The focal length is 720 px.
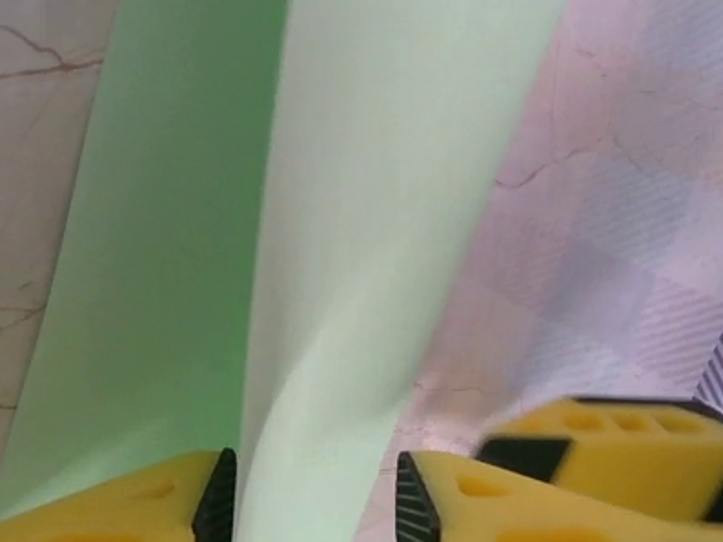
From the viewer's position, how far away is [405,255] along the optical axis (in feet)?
0.475

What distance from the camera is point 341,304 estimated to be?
0.439 feet

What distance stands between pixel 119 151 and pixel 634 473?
0.145 meters

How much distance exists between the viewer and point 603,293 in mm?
269

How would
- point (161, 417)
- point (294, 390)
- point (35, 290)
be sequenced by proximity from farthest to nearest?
point (294, 390) > point (161, 417) > point (35, 290)

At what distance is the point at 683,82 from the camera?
238 mm

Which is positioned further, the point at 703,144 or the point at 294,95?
the point at 703,144

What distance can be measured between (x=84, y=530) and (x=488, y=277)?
0.420 feet

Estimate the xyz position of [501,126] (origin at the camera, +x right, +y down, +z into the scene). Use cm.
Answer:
(3.0, -3.1, 15.3)

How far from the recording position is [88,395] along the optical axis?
93 millimetres

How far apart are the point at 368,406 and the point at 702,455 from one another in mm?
80

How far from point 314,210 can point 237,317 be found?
21 millimetres

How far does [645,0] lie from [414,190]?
97 millimetres

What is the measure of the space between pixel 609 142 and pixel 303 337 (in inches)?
4.89

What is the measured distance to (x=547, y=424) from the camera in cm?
17.9

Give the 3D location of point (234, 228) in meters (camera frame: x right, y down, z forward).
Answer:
(-0.018, -0.006, 0.102)

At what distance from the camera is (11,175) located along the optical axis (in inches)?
2.84

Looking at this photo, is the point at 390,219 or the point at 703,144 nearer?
the point at 390,219

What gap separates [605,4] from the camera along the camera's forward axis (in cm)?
16.7

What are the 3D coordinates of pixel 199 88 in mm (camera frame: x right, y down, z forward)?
(-20, -23, 86)

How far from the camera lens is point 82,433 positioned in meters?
0.096

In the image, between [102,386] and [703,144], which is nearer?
[102,386]

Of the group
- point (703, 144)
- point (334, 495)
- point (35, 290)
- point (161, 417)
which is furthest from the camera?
point (703, 144)
